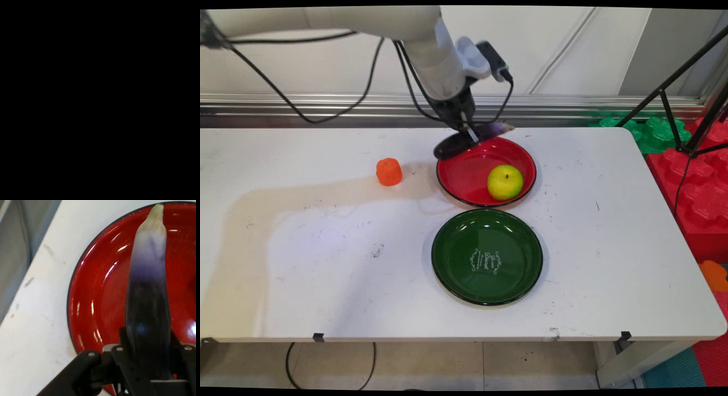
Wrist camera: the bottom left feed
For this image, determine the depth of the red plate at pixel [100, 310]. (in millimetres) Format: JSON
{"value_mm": 330}

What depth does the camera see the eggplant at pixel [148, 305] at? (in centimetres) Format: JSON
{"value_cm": 15.2}

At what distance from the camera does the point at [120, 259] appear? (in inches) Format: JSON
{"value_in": 12.9}

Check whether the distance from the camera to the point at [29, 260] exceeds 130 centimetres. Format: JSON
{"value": false}

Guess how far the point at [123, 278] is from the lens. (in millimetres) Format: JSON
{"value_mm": 327}

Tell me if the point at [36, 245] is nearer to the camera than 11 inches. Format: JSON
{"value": false}

